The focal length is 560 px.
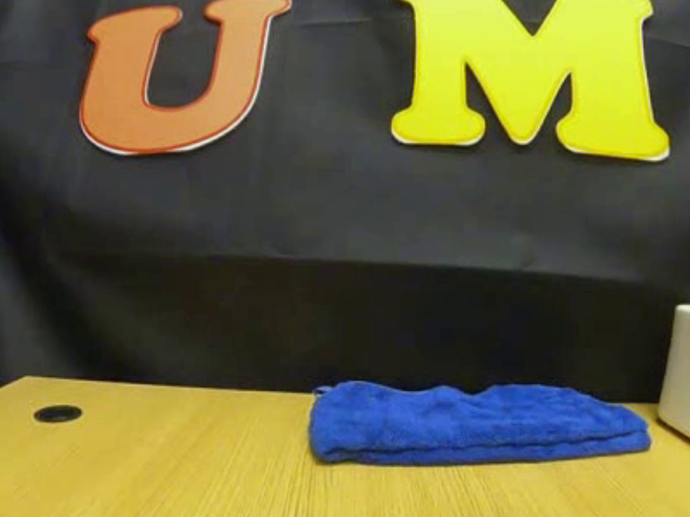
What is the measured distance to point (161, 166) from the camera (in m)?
0.68

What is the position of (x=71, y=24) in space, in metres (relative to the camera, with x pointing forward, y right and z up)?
(0.736, -0.421, 0.452)

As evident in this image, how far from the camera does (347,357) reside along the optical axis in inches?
24.80

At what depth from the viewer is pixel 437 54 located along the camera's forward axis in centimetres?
63.8

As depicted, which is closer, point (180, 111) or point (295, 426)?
point (295, 426)

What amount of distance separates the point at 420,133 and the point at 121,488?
1.718 feet

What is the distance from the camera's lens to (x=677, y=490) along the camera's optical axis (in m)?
0.36

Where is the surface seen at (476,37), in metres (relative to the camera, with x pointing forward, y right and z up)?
(0.631, 0.160, 0.323)

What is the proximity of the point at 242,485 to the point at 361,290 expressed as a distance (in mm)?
305

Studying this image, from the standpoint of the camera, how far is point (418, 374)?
62.2 cm

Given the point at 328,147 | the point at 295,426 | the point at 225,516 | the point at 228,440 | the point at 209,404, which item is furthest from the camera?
the point at 328,147

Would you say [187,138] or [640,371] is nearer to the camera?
[640,371]

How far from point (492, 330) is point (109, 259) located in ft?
1.58

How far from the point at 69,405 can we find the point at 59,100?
0.50 meters

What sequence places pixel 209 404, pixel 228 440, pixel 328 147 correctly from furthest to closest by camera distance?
pixel 328 147 → pixel 209 404 → pixel 228 440

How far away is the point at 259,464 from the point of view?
42.3 centimetres

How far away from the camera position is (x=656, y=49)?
1.945 ft

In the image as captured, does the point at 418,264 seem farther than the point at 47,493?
Yes

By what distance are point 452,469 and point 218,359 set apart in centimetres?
34.0

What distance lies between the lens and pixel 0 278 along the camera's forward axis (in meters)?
0.70

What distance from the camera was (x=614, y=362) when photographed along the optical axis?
1.947 feet

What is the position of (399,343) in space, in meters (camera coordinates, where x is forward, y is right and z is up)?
(0.622, 0.063, -0.110)

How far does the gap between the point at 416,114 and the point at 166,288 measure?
38.4 cm
